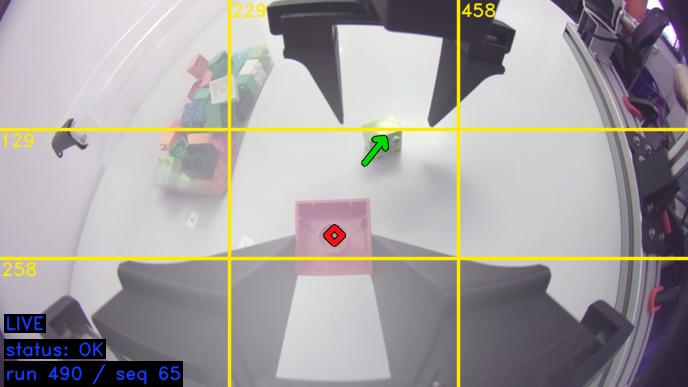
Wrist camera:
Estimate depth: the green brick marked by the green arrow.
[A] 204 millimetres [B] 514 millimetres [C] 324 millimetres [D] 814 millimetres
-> [A] 204 millimetres
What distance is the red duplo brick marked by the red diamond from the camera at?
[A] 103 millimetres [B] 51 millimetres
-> [A] 103 millimetres
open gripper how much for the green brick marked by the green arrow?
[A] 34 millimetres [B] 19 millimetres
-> [A] 34 millimetres
